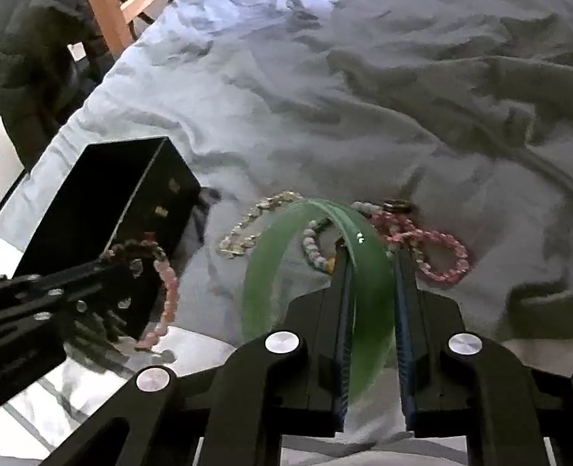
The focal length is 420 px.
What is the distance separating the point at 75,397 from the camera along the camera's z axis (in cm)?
28.8

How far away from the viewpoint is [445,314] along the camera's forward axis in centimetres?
8.8

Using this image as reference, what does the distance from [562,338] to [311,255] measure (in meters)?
0.173

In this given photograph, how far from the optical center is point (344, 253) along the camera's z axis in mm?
118

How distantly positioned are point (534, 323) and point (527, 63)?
0.210 m

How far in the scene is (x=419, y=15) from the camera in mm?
397

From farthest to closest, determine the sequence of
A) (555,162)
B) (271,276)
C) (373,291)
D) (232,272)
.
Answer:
(232,272), (555,162), (271,276), (373,291)

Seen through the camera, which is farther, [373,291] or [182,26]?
[182,26]

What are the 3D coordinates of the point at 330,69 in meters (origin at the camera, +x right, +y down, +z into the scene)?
(0.041, -0.161, 0.392)

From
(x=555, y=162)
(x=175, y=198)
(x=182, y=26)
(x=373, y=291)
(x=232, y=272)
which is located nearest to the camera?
(x=373, y=291)

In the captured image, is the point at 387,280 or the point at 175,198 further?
the point at 175,198

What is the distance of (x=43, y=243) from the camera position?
35.0 centimetres

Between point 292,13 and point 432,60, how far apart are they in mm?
273

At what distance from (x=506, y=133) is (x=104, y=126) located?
45.0 centimetres

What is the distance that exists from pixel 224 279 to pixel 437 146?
0.185 m

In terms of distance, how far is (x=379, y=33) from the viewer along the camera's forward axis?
16.12 inches

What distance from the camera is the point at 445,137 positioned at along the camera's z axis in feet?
0.969

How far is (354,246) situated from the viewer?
119mm

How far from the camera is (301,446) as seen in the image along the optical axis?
8.42 inches

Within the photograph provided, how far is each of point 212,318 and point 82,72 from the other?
4.863 feet

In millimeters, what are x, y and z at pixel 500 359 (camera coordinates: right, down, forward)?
(39, 25, 69)

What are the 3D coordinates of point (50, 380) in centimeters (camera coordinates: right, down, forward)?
(-21.0, 13.3, 30.9)

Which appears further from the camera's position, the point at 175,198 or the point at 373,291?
the point at 175,198
